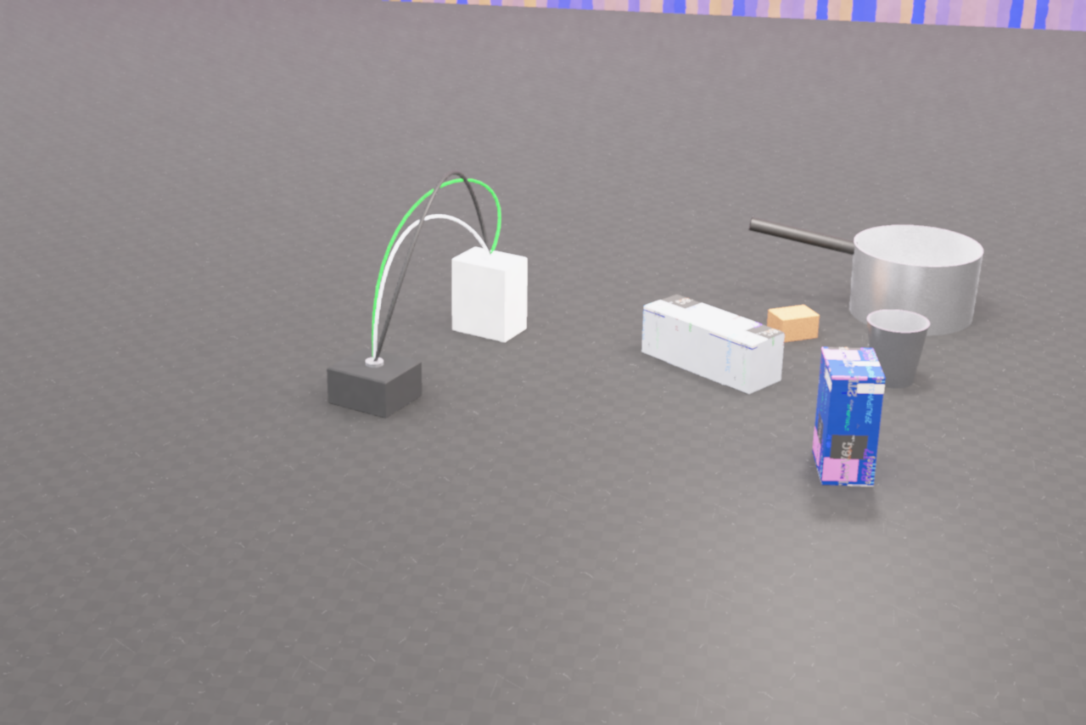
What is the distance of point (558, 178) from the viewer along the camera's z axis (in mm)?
3256

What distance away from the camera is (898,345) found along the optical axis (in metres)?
2.284

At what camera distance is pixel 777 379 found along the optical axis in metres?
2.332

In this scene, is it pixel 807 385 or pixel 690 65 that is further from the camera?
pixel 690 65

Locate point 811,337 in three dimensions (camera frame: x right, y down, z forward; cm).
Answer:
(41.4, -3.9, 248.9)

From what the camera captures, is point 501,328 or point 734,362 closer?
point 734,362

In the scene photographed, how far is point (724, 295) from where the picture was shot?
265.5 centimetres

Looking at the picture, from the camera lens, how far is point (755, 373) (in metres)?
2.288

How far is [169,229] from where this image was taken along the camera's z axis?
2920 mm

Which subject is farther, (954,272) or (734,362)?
(954,272)

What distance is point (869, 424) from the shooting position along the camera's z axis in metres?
2.002

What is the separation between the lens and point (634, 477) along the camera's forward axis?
2.049 meters

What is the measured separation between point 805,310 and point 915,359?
241mm

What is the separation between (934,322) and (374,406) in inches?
35.33

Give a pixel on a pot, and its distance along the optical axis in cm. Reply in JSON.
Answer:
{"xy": [902, 281], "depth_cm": 248.1}

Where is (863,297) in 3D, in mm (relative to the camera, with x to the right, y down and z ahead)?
(504, -102, 2541)

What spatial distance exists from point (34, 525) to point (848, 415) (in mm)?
992

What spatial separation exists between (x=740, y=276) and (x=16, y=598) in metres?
1.399
